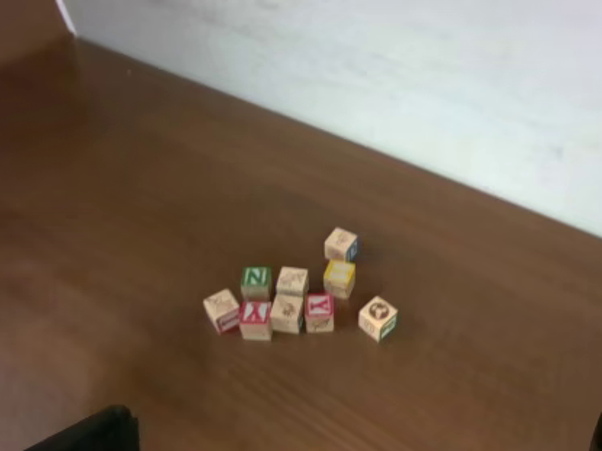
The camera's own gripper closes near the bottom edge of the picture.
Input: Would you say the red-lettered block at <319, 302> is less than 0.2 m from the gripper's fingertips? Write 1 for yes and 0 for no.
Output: 0
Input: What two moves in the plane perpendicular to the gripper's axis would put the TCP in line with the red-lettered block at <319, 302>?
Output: left 0.050 m; down 0.187 m
